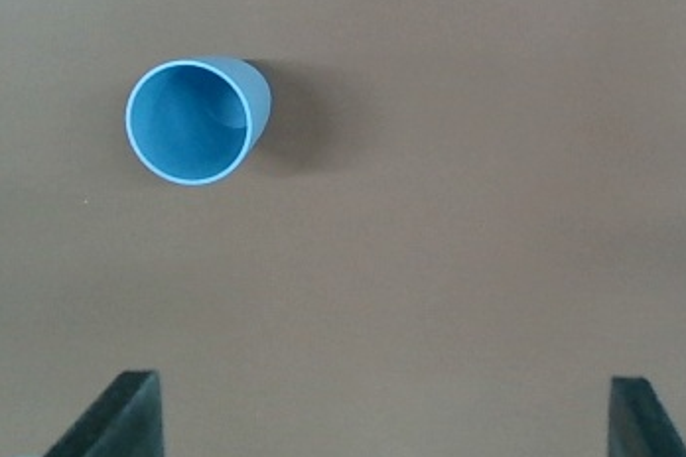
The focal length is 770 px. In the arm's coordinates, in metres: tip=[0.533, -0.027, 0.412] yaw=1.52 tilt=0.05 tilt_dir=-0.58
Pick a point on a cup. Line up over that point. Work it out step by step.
Cup: at (198, 113)
Spot straight below the gripper: (436, 109)
Error right in the picture ≈ -0.175 m
Error up in the picture ≈ 0.002 m
Picture right, in the arm's axes = (cos(yaw), sin(yaw)) = (cos(1.52), sin(1.52)) = (0.051, 0.999)
Picture up, in the arm's axes = (-sin(yaw), cos(yaw)) = (-0.999, 0.051)
Move = error right × picture right + error up × picture up = -0.175 × (0.051, 0.999) + 0.002 × (-0.999, 0.051) = (-0.011, -0.175) m
Target = tip + move = (0.533, -0.027) + (-0.011, -0.175) = (0.522, -0.202) m
Distance to move = √((-0.011)² + (-0.175)²) = 0.175 m
Lined up to begin with (within 0.02 m)? 0.175 ≥ 0.02, so no
